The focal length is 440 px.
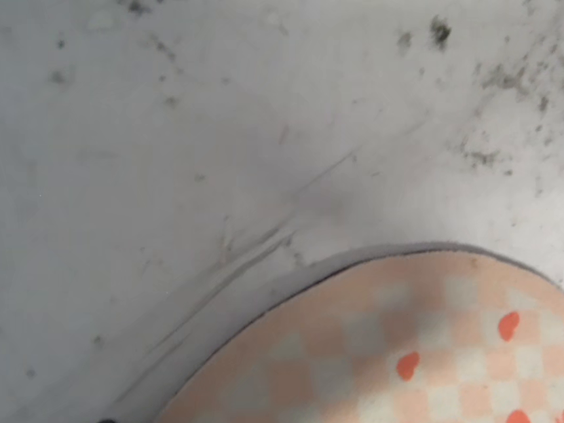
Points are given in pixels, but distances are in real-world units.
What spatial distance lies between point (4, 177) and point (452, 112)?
99mm

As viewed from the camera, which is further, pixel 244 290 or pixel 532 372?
pixel 532 372

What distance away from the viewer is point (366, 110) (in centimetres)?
10.5

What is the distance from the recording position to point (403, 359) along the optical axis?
0.117 m

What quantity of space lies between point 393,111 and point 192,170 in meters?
0.049

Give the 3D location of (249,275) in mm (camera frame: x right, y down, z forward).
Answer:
(-6, 14, 105)

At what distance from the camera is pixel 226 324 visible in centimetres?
10.6

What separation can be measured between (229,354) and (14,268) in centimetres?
4.6

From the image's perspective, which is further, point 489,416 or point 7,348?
point 489,416

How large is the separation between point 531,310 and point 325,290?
6.7 centimetres

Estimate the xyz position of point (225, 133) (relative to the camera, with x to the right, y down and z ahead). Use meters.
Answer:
(-0.012, -0.016, 0.100)

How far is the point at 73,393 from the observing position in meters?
0.102

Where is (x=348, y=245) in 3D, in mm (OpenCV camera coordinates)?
(17, 8, 109)

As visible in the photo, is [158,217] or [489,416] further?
[489,416]

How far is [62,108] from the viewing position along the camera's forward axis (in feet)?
0.307

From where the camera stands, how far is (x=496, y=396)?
12.6 cm

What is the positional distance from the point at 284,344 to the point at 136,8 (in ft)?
0.250

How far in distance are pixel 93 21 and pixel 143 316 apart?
5.7cm

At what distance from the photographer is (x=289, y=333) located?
10.9 centimetres

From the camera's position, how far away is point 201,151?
0.326ft

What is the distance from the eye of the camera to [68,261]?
0.098 m
